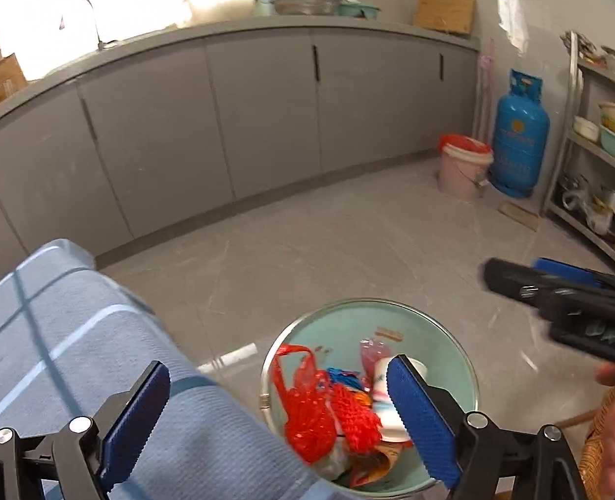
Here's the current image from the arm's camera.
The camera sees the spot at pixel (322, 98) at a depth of 1110 millimeters.
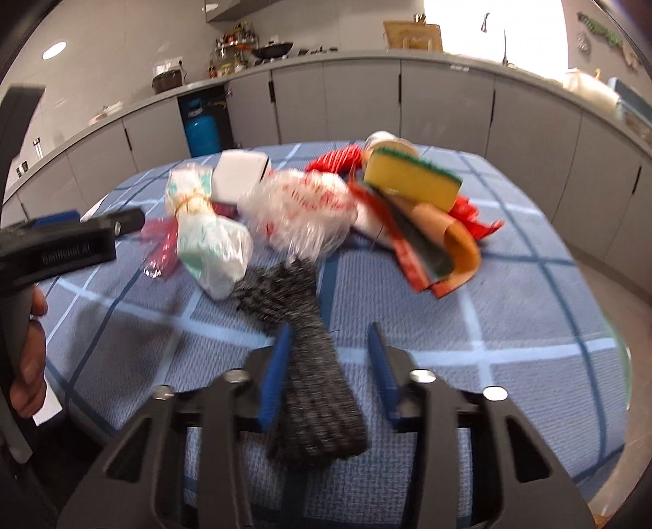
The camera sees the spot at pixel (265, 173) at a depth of 243 millimeters.
